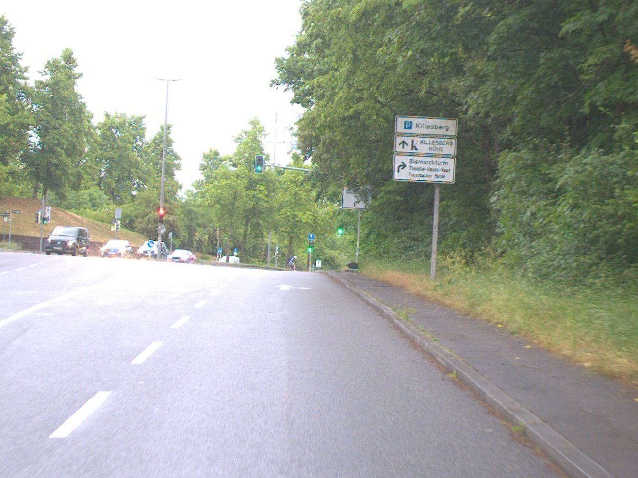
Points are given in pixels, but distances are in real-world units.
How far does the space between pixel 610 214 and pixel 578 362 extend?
637cm

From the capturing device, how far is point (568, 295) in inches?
807

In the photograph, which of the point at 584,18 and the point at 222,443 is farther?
the point at 584,18

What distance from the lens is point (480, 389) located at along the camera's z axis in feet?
49.2

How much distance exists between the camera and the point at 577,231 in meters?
24.3

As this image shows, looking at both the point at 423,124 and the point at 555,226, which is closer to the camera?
the point at 555,226

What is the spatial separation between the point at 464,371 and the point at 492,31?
1268cm

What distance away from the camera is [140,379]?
1526cm

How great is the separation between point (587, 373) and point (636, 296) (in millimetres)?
4899

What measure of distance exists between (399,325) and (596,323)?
6670mm

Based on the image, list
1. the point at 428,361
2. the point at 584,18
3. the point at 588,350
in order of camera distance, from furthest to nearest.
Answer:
the point at 584,18 → the point at 428,361 → the point at 588,350

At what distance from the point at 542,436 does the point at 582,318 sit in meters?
7.82

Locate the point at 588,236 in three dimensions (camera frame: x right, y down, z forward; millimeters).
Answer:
(3871, -28, 23825)

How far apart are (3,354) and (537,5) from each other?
14238mm

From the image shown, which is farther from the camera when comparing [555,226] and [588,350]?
[555,226]

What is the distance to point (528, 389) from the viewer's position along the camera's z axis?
14.1 m

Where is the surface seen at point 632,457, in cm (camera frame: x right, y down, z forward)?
(192, 133, 1017)

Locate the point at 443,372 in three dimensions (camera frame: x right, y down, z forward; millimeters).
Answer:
(1251, 1332, 16720)

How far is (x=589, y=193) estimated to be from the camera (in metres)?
23.9

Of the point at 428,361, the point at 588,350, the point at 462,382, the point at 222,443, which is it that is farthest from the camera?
the point at 428,361

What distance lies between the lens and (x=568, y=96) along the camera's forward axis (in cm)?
2786

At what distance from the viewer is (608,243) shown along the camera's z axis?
2419 cm

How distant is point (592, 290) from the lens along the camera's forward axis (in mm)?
20192
